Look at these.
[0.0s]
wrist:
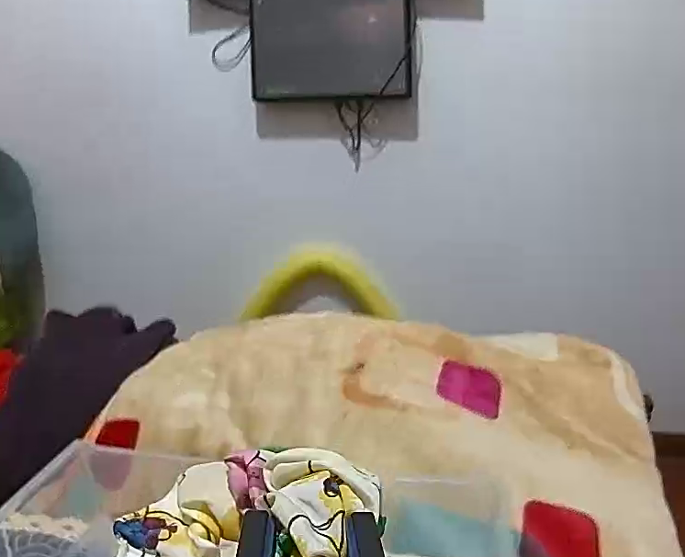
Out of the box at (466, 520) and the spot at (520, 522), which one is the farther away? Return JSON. {"value": "spot at (520, 522)"}
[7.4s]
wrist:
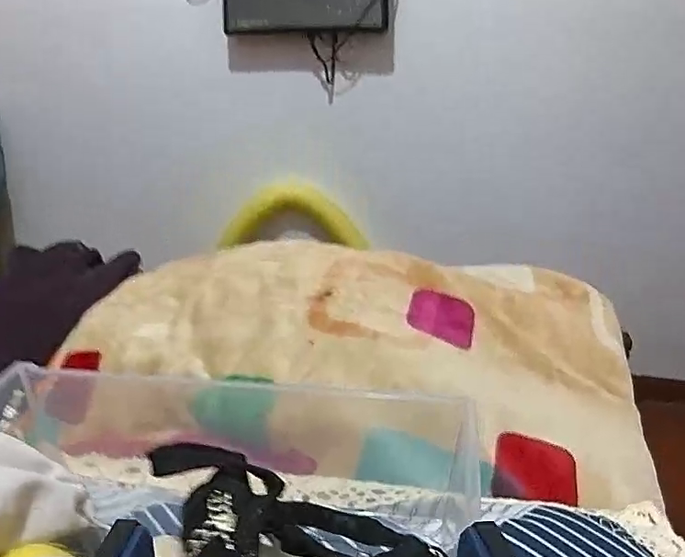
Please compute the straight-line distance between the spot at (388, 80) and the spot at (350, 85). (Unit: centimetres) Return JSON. {"value_cm": 9.4}
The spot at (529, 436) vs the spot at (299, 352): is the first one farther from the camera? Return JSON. {"value": false}
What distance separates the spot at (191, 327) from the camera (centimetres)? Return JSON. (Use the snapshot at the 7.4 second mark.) {"value_cm": 66.1}
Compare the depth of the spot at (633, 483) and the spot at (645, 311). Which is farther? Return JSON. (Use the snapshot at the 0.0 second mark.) {"value": "spot at (645, 311)"}
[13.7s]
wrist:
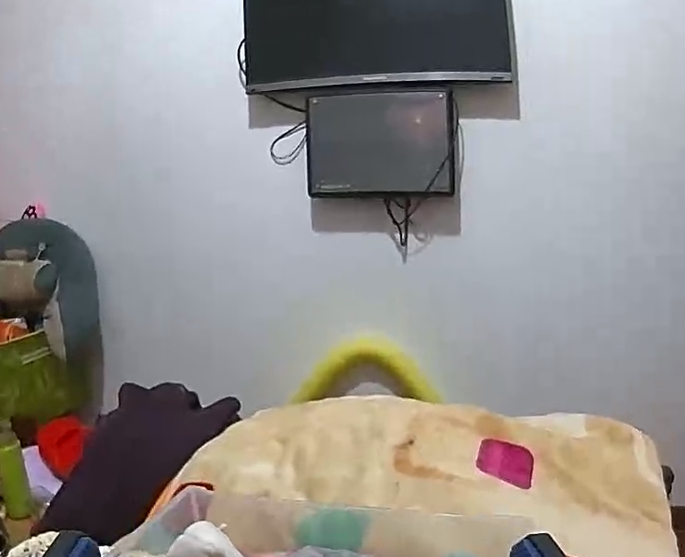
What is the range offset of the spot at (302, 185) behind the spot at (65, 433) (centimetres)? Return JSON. {"value_cm": 50.8}
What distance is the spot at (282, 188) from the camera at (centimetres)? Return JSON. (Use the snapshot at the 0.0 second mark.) {"value_cm": 151.2}
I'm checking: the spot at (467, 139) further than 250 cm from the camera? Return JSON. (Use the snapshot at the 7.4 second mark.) {"value": false}
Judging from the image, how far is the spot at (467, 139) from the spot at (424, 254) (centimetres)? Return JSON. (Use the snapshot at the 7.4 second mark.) {"value_cm": 33.5}
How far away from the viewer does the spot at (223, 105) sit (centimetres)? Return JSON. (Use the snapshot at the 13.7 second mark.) {"value_cm": 163.9}
